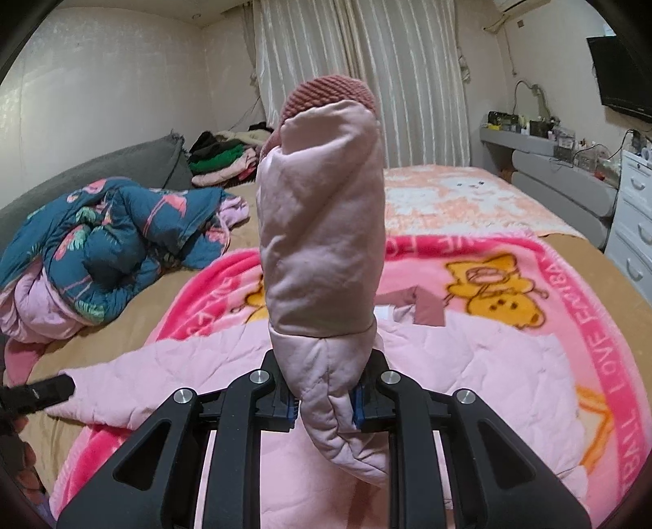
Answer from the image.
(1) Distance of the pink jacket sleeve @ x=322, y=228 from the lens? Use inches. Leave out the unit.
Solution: 2.7
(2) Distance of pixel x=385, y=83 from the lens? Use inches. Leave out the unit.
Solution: 75.3
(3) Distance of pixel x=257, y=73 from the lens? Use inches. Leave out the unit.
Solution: 77.9
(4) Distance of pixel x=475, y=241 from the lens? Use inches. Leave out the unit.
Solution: 18.6
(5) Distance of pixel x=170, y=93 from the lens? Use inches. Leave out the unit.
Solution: 64.5
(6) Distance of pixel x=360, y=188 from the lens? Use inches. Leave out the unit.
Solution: 2.6
